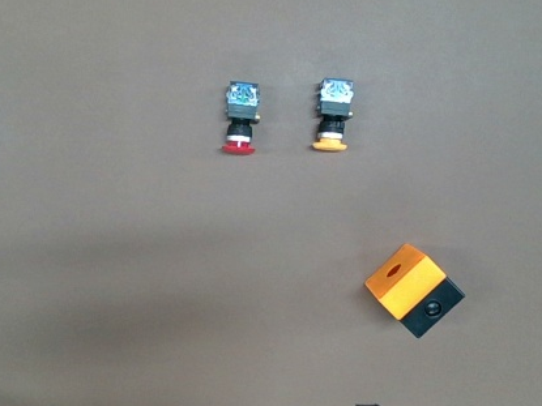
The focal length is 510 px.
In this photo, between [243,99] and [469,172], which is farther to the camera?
[469,172]

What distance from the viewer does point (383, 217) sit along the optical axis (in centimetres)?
62.2

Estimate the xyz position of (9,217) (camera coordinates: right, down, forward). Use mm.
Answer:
(-323, 18, 604)

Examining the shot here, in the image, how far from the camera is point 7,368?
0.627m

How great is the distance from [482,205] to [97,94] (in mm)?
479

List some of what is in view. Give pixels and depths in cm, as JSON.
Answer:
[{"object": "red-capped button", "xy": [239, 119], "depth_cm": 58.1}, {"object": "yellow-capped button", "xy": [333, 116], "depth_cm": 58.1}, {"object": "orange cube", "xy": [412, 289], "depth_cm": 56.0}]

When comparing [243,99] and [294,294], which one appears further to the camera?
[294,294]

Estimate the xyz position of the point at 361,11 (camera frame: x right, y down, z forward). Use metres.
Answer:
(0.101, -0.217, 0.592)

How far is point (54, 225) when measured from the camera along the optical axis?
60.7 cm

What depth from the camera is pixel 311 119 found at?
604 mm

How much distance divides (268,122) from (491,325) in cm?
37.8

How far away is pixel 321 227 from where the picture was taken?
0.621m

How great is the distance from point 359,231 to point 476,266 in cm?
15.1

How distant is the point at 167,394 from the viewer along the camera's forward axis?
0.639 m

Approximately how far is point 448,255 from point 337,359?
0.624ft

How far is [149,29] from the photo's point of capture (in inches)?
23.02

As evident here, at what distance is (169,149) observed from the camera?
0.602m
